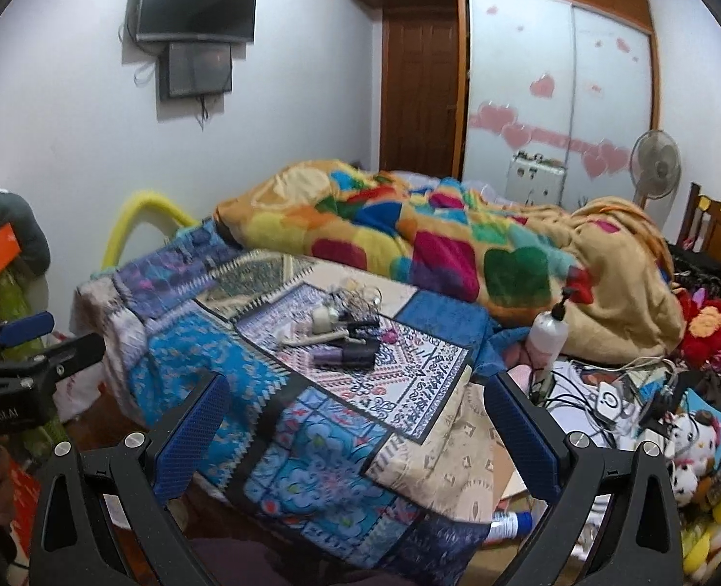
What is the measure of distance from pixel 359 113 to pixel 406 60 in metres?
0.73

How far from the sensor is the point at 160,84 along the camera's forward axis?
880 mm

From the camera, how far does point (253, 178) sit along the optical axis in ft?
5.45

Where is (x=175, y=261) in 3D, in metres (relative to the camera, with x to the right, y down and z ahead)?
(-0.441, -0.074, 0.617)

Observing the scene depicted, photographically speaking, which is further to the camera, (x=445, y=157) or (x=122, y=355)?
(x=445, y=157)

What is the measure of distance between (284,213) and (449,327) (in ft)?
1.76

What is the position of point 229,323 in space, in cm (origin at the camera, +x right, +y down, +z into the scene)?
(-21.4, 5.0, 45.7)

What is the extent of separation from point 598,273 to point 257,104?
6.009 feet

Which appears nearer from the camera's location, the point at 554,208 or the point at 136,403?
the point at 136,403

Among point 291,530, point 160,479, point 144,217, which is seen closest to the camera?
point 160,479

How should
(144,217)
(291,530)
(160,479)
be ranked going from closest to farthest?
(160,479) → (291,530) → (144,217)

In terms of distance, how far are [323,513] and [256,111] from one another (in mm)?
1883

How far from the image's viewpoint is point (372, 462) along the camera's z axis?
0.914ft

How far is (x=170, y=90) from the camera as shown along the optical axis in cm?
89.2

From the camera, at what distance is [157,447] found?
2.62 inches

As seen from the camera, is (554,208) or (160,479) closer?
(160,479)

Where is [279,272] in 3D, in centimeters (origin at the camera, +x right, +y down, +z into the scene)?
(-16.6, -4.3, 60.5)

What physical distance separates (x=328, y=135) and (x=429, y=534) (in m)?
2.50

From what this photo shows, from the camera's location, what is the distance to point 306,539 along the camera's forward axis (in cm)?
27.4

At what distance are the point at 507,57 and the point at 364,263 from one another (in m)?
2.03

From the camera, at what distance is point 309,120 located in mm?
1917

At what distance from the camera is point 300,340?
423mm

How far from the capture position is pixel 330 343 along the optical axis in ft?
1.40
